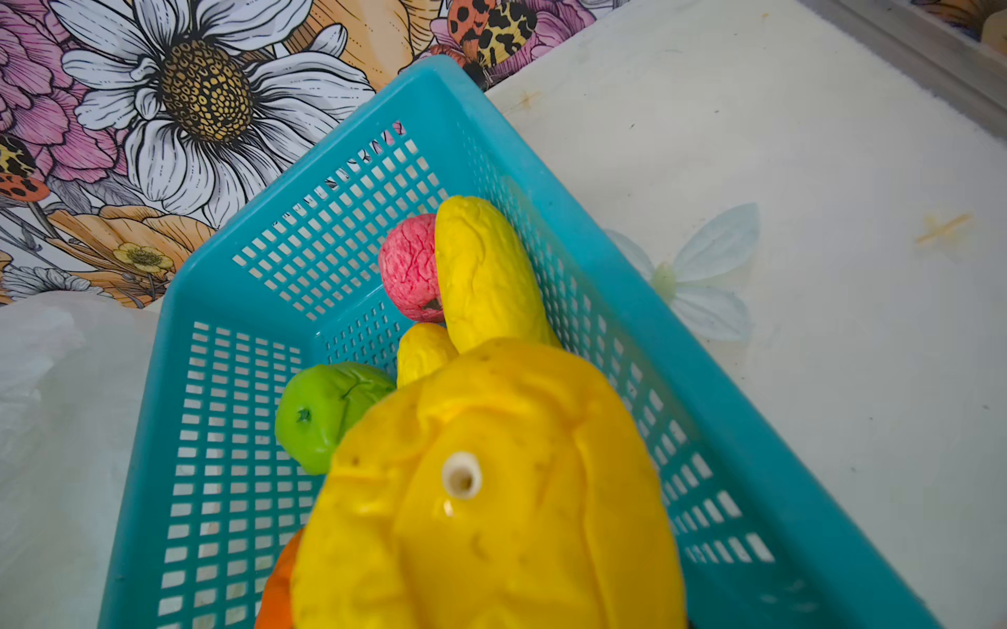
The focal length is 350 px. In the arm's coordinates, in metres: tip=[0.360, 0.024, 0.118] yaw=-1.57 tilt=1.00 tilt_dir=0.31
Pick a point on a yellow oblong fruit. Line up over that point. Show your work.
Yellow oblong fruit: at (491, 297)
Going straight down, the gripper lands at: (586, 525)
Offset right in the picture ≈ -0.015 m
Offset up in the picture ≈ 0.087 m
Picture right, in the arm's axes = (cos(yaw), sin(yaw)) = (cos(-1.57), sin(-1.57)) = (0.001, -1.000)
Picture up, in the arm's axes = (-sin(yaw), cos(yaw)) = (1.000, 0.001)
Move = offset right · picture right + offset up · picture up = -0.015 · (0.001, -1.000) + 0.087 · (1.000, 0.001) = (0.087, 0.015) m
New position = tip + move = (0.360, 0.024) + (0.087, 0.015) = (0.447, 0.039) m
Length of the move = √(0.087² + 0.015²) = 0.088 m
Lined up before moving (within 0.02 m)? 0.088 ≥ 0.02, so no
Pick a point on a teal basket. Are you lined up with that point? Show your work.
Teal basket: at (278, 302)
Going straight down, the gripper lands at: (586, 525)
Offset right in the picture ≈ -0.238 m
Offset up in the picture ≈ 0.156 m
Picture right, in the arm's axes = (cos(yaw), sin(yaw)) = (cos(-1.57), sin(-1.57)) = (0.001, -1.000)
Picture up, in the arm's axes = (-sin(yaw), cos(yaw)) = (1.000, 0.001)
Move = offset right · picture right + offset up · picture up = -0.238 · (0.001, -1.000) + 0.156 · (1.000, 0.001) = (0.156, 0.238) m
New position = tip + move = (0.360, 0.024) + (0.156, 0.238) = (0.516, 0.262) m
Length of the move = √(0.156² + 0.238²) = 0.285 m
Lined up (within 0.02 m)? 0.285 ≥ 0.02, so no
